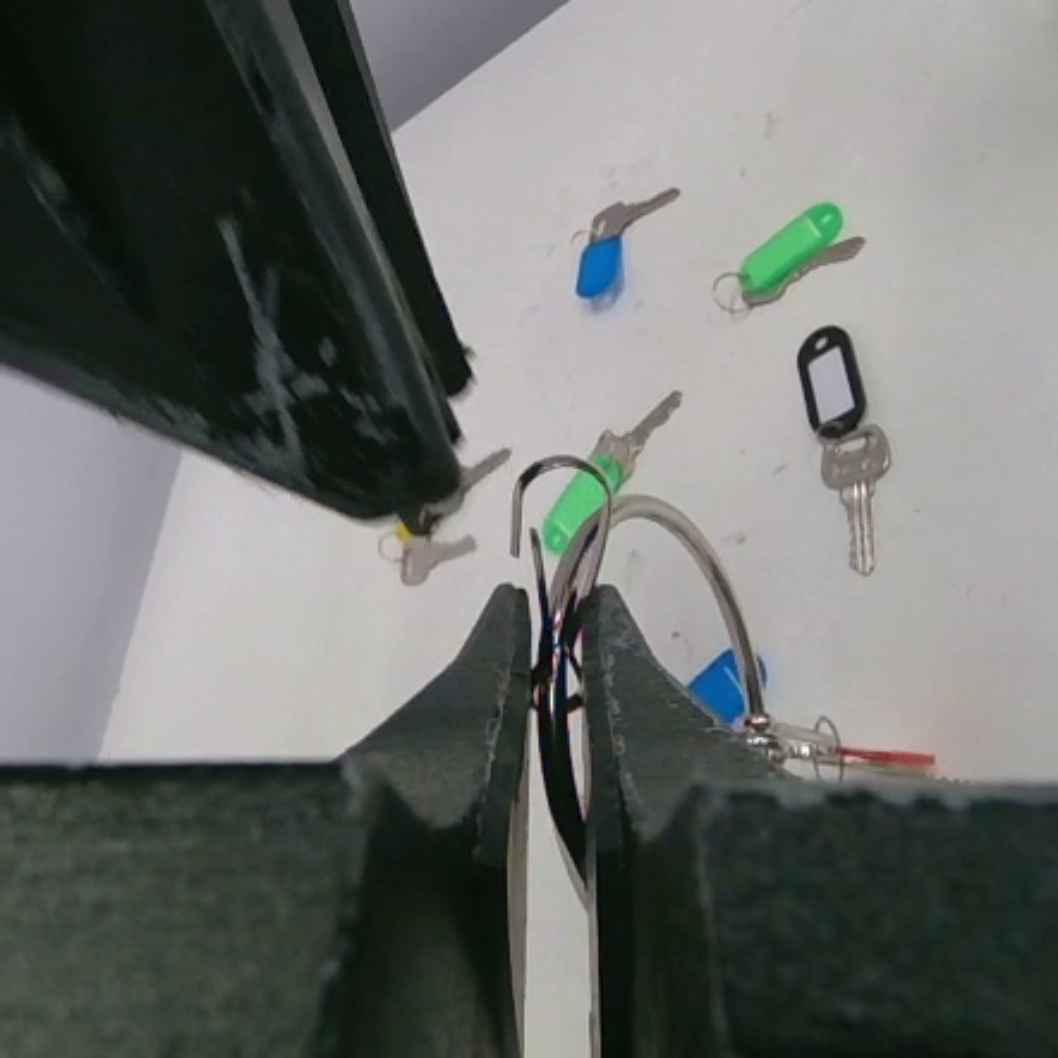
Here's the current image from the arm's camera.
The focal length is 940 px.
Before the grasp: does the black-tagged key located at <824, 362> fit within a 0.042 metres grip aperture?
yep
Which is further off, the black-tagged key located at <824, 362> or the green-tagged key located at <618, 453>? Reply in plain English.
I think the green-tagged key.
